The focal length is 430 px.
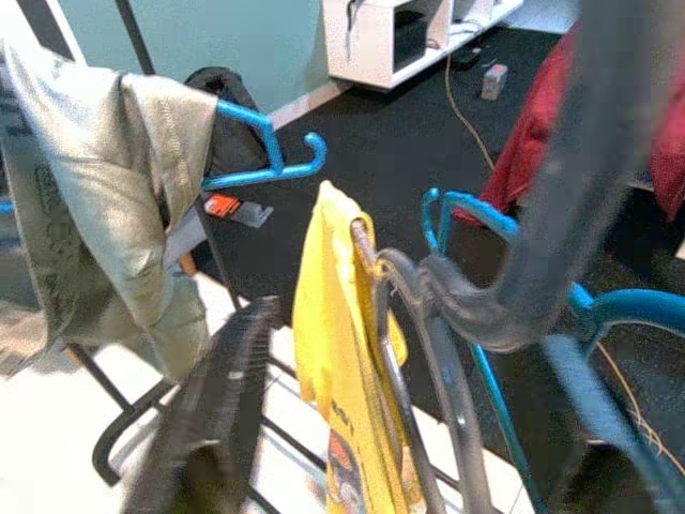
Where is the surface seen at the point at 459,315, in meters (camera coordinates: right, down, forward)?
(0.020, 0.011, 0.074)

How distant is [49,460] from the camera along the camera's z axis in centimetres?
92.6

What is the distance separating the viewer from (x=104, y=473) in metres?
0.85

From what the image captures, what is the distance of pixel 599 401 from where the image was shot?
7.0 cm

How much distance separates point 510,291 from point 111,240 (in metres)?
0.24

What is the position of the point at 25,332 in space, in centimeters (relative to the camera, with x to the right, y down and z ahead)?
(-19.9, 5.1, 27.2)

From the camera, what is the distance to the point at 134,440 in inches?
37.31

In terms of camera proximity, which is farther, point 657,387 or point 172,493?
point 657,387

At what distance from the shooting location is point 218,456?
0.219ft

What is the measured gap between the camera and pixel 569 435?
6.7cm

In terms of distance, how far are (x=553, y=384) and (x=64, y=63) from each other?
274 millimetres

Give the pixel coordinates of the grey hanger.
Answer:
[428,311]

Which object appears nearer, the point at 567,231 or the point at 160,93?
the point at 567,231

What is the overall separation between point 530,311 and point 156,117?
23.6 centimetres

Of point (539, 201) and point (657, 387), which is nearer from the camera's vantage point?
point (539, 201)

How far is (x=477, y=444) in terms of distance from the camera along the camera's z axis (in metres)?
0.13

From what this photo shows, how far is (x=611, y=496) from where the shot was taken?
66mm

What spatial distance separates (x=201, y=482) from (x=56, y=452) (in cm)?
113.0
